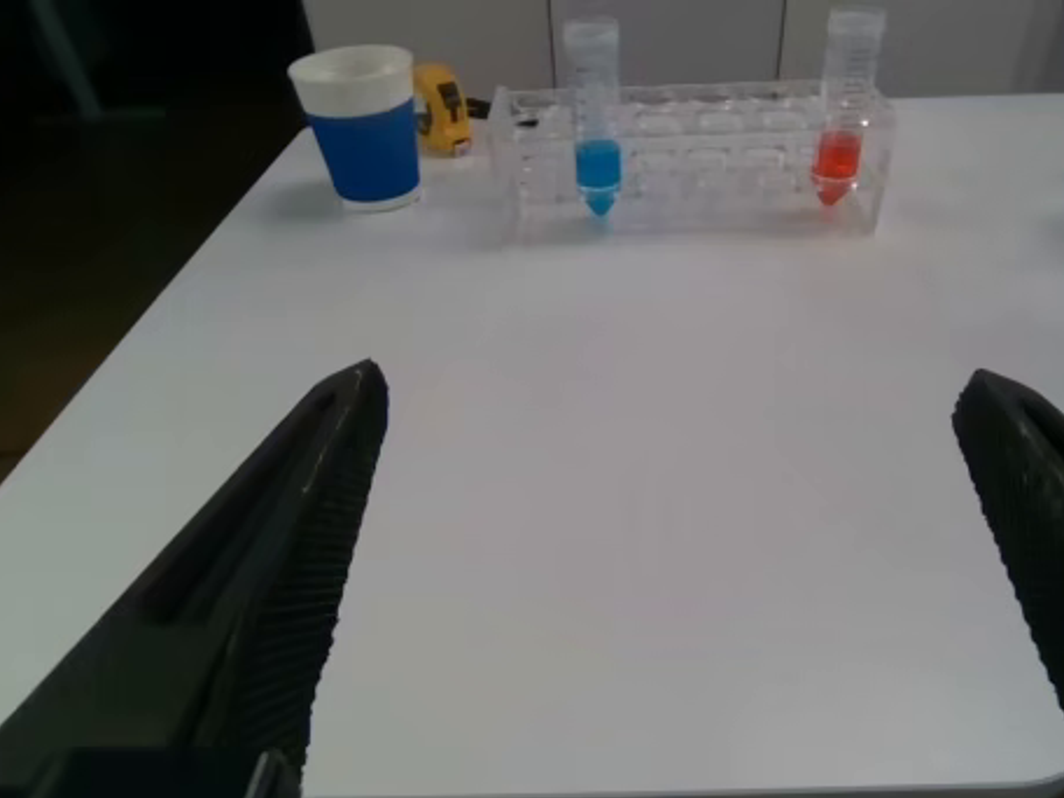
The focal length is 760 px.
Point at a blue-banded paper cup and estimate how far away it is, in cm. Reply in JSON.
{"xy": [351, 80], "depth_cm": 45.6}
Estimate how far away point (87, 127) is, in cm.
286.9
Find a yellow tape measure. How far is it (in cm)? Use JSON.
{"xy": [444, 131], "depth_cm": 58.3}
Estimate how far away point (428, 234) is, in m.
0.486
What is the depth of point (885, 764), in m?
0.217
